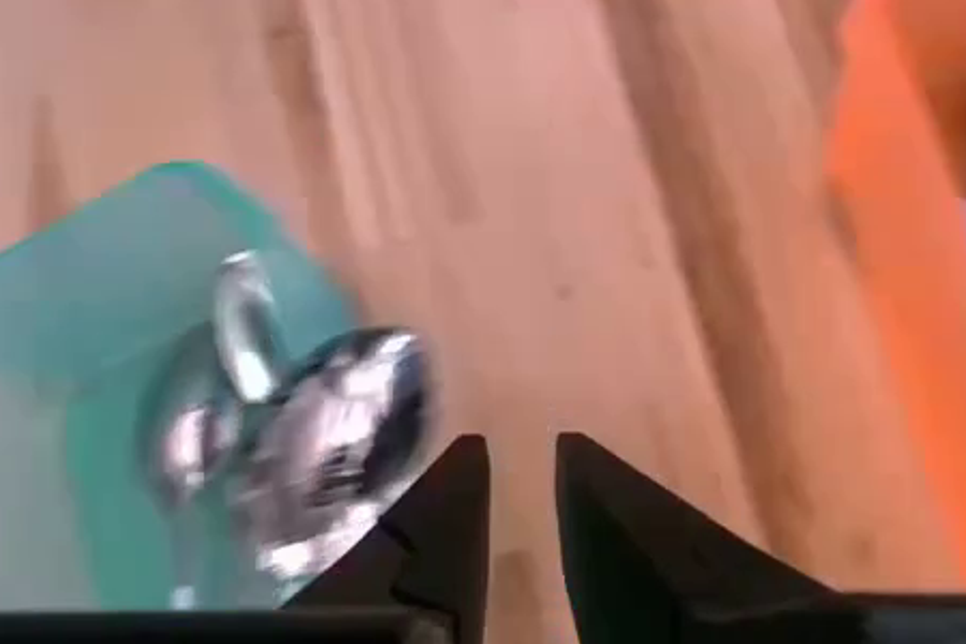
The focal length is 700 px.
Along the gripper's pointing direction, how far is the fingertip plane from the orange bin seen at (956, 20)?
77 mm.

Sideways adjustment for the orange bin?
Right: 102 mm.

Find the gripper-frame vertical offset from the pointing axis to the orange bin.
Up: 70 mm.

